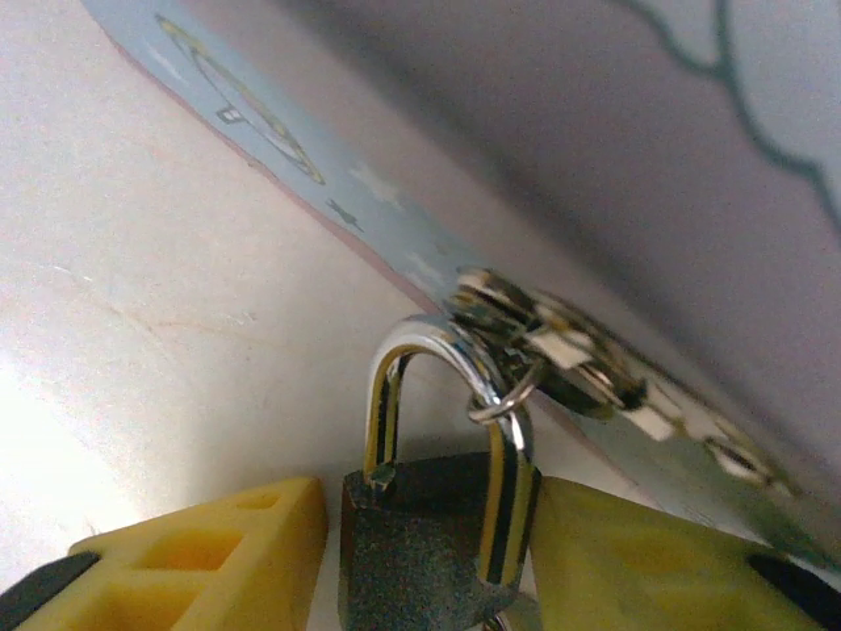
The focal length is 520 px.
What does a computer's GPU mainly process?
Graphics and parallel computations
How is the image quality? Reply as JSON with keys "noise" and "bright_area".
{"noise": "grainy", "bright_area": "lower left"}
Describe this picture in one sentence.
A padlock with a dark body and a shiny shackle sits between two yellow gripper fingers on a pale surface, next to a pastel object with a metal clasp.
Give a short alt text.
Padlock between yellow gripper fingers
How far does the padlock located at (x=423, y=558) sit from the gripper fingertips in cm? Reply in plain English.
About 1.6 cm from the padlock located at (x=423, y=558).
